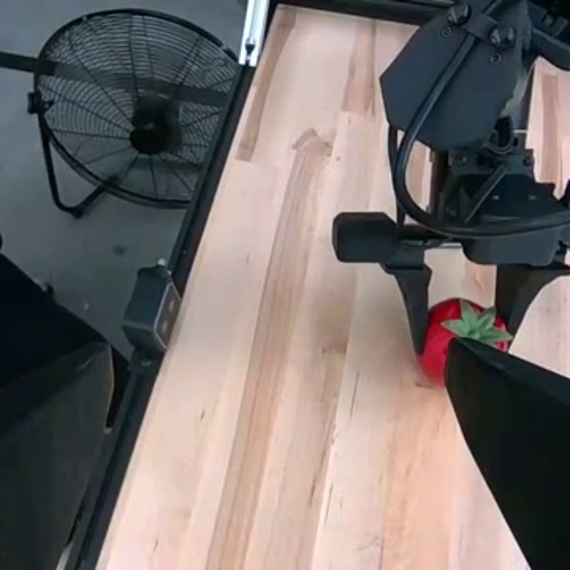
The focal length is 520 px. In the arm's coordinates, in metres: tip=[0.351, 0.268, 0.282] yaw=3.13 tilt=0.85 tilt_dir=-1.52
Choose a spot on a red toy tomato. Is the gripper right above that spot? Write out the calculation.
Red toy tomato: at (458, 317)
Spot straight below the gripper: (285, 500)
Gap right in the image ≈ 0.126 m
Gap up in the image ≈ 0.114 m
Image right, in the arm's axes = (cos(yaw), sin(yaw)) = (cos(3.13), sin(3.13)) = (-1.000, 0.012)
Image up, in the arm's axes = (-sin(yaw), cos(yaw)) = (-0.012, -1.000)
Move = gap right × image right + gap up × image up = 0.126 × (-1.000, 0.012) + 0.114 × (-0.012, -1.000) = (-0.127, -0.112) m
Goal = tip + move = (0.351, 0.268) + (-0.127, -0.112) = (0.224, 0.156) m
Length of the move = √((-0.127)² + (-0.112)²) = 0.169 m
Lined up (within 0.02 m)? 0.169 ≥ 0.02, so no
